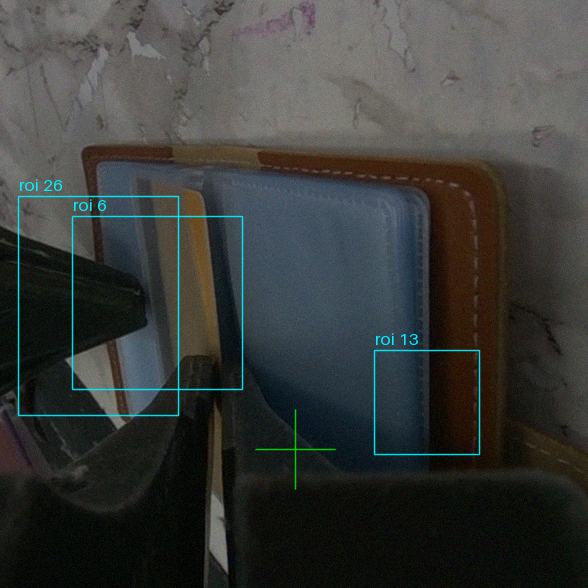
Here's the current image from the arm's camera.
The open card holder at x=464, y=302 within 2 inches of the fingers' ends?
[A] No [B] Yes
A
